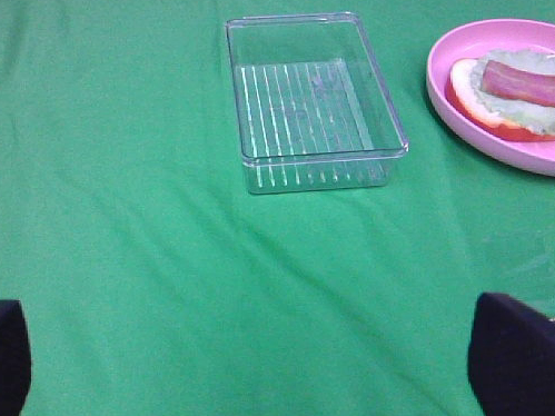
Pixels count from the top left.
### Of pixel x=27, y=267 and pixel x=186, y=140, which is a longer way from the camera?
Pixel x=186, y=140.

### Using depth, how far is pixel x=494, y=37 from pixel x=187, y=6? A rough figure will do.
13 in.

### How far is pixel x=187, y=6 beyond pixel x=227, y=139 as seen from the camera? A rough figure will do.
5 in.

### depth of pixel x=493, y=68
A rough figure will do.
21 in.

